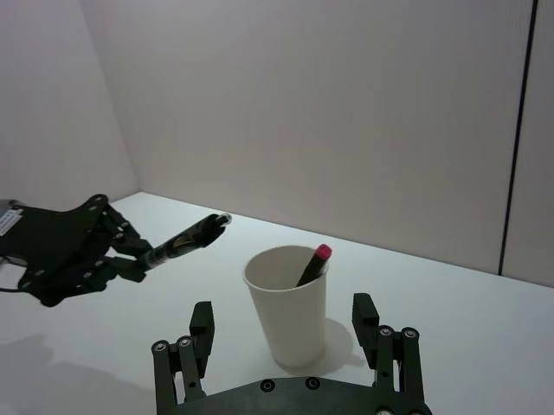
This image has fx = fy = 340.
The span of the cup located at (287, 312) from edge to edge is 7.2 cm.
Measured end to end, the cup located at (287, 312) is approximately 13.1 cm.
